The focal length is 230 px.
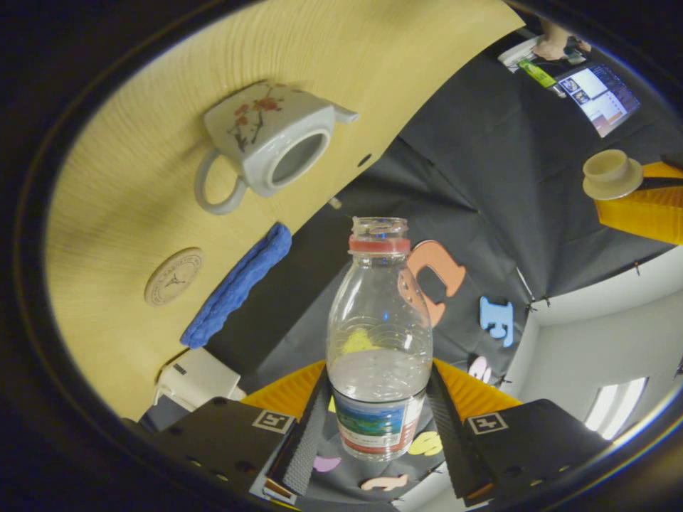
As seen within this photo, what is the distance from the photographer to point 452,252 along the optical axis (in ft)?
3.164

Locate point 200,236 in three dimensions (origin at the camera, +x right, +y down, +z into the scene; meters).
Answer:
(-0.152, -0.024, 0.209)

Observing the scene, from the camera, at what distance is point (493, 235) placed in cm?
114.1

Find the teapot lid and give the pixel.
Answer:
(611, 174)

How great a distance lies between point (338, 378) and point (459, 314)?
100.0 cm

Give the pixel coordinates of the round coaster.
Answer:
(173, 276)

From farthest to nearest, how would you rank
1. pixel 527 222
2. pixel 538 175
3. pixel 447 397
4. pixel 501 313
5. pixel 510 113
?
pixel 501 313, pixel 527 222, pixel 538 175, pixel 510 113, pixel 447 397

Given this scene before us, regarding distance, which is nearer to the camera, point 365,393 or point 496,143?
point 365,393

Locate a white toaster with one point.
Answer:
(200, 377)

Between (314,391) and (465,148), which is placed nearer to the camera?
(314,391)

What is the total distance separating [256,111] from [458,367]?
1.143 metres

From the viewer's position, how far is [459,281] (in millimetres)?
952

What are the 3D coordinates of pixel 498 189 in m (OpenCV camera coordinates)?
(0.754, -0.387, 0.891)

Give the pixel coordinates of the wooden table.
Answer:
(132,185)

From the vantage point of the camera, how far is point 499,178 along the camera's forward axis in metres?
0.841

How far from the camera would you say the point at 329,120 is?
0.309 ft

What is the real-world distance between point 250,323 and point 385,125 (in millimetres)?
694

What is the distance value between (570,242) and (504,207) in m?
0.503

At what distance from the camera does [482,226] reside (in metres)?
1.106

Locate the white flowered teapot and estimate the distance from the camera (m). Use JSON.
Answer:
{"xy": [267, 139], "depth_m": 0.078}

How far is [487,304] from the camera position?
1.013 meters

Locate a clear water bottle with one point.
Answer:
(379,334)

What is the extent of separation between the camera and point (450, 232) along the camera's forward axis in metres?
0.983
